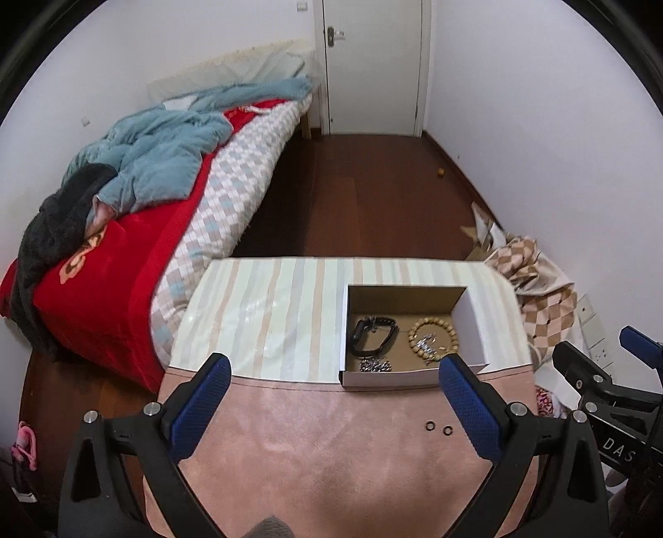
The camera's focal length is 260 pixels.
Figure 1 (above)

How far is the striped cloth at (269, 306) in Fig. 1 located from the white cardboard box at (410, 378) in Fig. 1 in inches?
9.2
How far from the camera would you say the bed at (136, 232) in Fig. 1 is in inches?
17.7
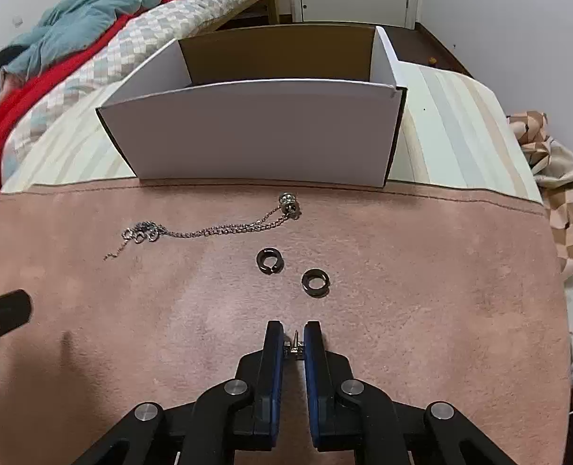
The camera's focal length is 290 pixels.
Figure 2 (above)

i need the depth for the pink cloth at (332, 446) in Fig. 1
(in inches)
10.2
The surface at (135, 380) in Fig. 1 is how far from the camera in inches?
17.4
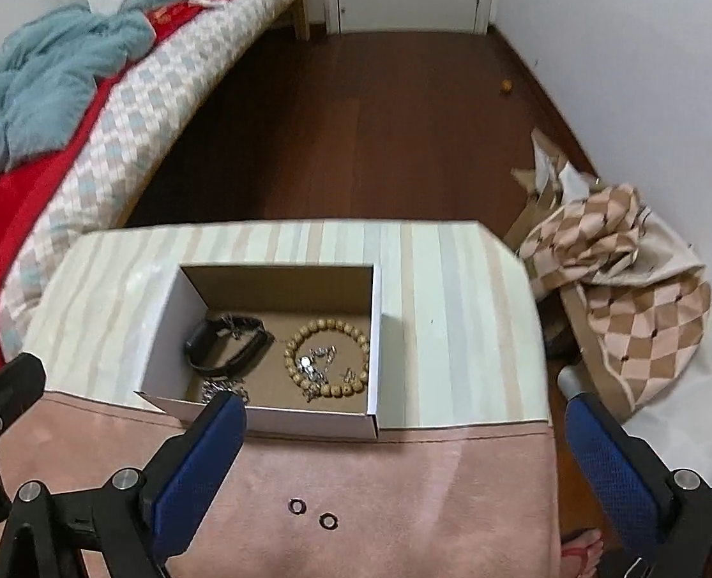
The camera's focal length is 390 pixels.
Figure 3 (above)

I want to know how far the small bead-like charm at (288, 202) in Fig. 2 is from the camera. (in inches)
6.3
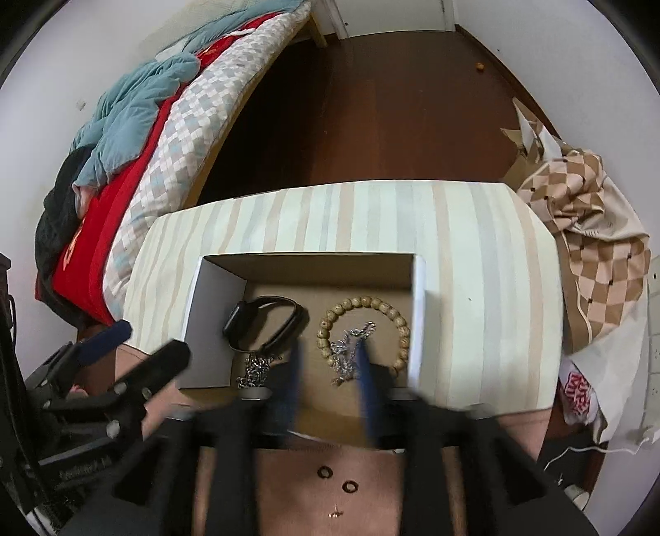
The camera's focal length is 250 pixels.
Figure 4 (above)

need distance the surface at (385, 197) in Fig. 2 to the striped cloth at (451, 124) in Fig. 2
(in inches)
4.5
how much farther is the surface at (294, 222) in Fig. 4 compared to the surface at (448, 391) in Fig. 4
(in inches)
3.6
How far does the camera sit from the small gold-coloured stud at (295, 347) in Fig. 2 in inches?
4.7
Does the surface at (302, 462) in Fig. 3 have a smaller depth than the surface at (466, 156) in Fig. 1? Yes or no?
yes
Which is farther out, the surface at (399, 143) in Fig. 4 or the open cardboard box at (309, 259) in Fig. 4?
surface at (399, 143) in Fig. 4
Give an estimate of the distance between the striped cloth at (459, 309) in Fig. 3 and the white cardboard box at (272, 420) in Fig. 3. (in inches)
7.4
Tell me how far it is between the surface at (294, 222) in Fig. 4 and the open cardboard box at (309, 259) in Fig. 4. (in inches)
3.9
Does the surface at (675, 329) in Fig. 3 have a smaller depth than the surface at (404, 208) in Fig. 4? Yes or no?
no
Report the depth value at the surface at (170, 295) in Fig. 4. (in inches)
11.5
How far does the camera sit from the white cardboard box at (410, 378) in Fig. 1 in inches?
10.7
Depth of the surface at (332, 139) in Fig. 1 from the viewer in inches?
75.1
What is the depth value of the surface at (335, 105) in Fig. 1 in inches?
70.2
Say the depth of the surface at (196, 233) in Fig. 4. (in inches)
12.2
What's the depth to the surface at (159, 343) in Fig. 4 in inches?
10.9
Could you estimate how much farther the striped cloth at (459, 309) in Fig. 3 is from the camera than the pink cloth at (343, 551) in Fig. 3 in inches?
4.0
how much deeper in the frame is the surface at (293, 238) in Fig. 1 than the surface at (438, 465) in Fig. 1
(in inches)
35.2
